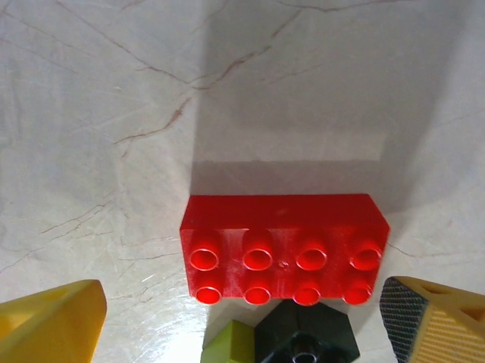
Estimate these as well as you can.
Could you tell me whether the red lego at (304, 249) would fit into a gap 8 cm wide? (yes/no)
Answer:
yes
Actual length of the red lego at (304, 249), please. Round it. Reply in plain English.
Answer:
The object referred to as the red lego at (304, 249) is roughly 6 cm long.
how far away is the lime-green lego at (233, 347) from the red lego at (304, 249)
Round it. Reply in plain English.
Answer:
A straight line from the red lego at (304, 249) to the lime-green lego at (233, 347) would be 7 cm long.
What depth does the camera see the lime-green lego at (233, 347) at? Round it. Reply in plain English.
Answer:
The camera is separated from the lime-green lego at (233, 347) by 13 cm.
